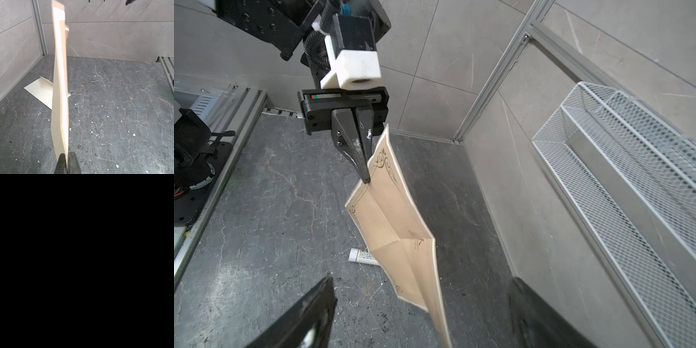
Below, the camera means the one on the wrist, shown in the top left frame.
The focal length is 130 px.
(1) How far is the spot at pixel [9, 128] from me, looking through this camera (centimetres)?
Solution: Depth: 41 centimetres.
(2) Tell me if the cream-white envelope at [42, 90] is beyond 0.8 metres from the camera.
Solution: no
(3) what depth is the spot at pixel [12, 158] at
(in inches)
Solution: Roughly 13 inches.
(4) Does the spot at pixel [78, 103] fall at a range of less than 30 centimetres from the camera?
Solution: no
